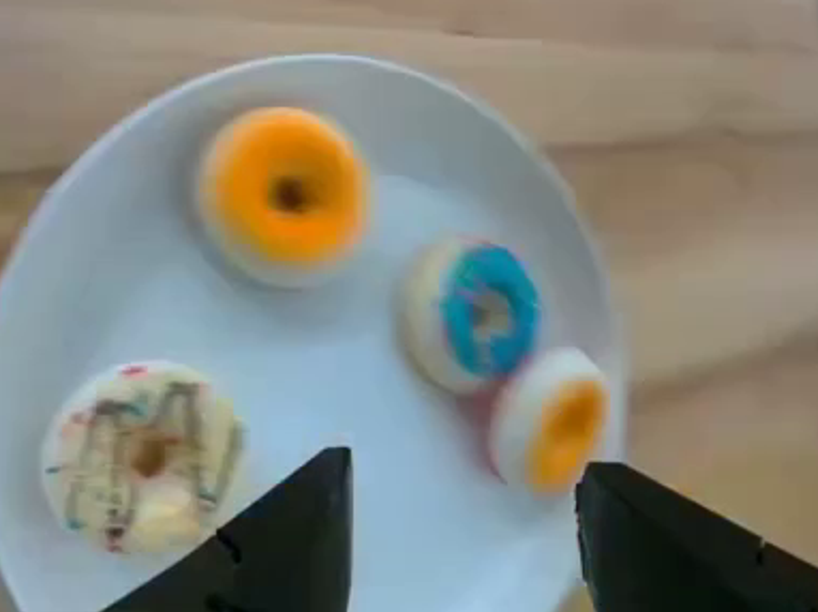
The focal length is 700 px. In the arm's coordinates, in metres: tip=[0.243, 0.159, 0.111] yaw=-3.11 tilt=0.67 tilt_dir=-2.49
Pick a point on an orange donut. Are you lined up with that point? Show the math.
Orange donut: at (288, 191)
Going straight down, the gripper lands at: (248, 435)
Error right in the image ≈ 0.004 m
Error up in the image ≈ 0.066 m
Image right, in the arm's axes = (cos(yaw), sin(yaw)) = (cos(-3.11), sin(-3.11)) = (-1.000, -0.032)
Image up, in the arm's axes = (-sin(yaw), cos(yaw)) = (0.032, -1.000)
Move = error right * image right + error up * image up = 0.004 * (-1.000, -0.032) + 0.066 * (0.032, -1.000) = (-0.002, -0.066) m
New position = tip + move = (0.243, 0.159) + (-0.002, -0.066) = (0.241, 0.093) m
Length of the move = sqrt((-0.002)^2 + (-0.066)^2) = 0.066 m
Lined up (within 0.02 m)? 0.066 >= 0.02, so no
